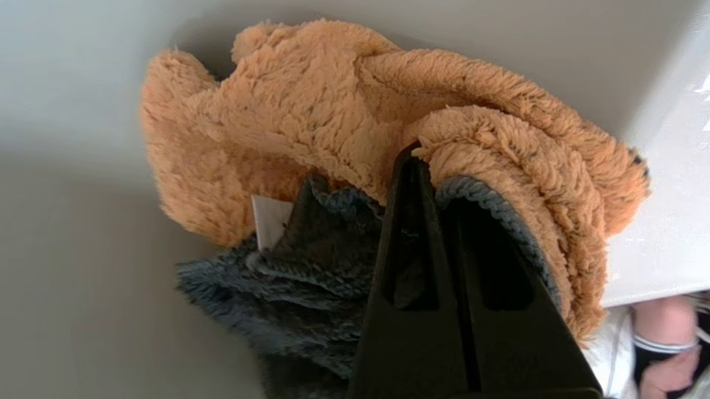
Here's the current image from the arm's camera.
Could you estimate how far the point at (x=222, y=55) is from the camera, in centimeters?
Looking through the camera, the point at (x=222, y=55) is about 15.3 cm away.
Quick one: depth of the point at (x=678, y=278), in centimeters?
Looking through the camera, the point at (x=678, y=278) is about 30.6 cm away.
Would the point at (x=343, y=12) be more than 8.1 cm from the camera in this shot?
Yep.
How far away from the viewer does the point at (x=683, y=282) sit, in centimeters?
The depth at the point at (x=683, y=282) is 31.1 cm.
Need depth of the point at (x=688, y=279) from the camera. Measure in centimeters.
The point at (x=688, y=279) sits 31.1 cm from the camera.
